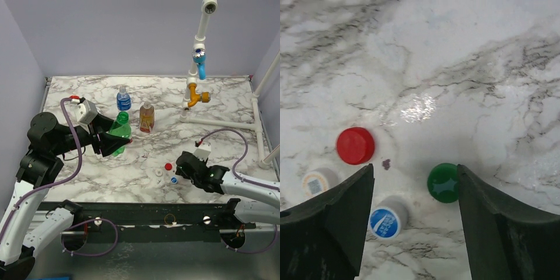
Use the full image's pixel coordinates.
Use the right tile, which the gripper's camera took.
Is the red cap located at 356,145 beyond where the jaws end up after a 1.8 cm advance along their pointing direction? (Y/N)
Y

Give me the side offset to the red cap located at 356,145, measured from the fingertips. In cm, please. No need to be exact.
left: 5 cm

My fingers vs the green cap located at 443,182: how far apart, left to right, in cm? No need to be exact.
right: 2 cm

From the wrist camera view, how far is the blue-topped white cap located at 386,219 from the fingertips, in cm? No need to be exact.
6 cm

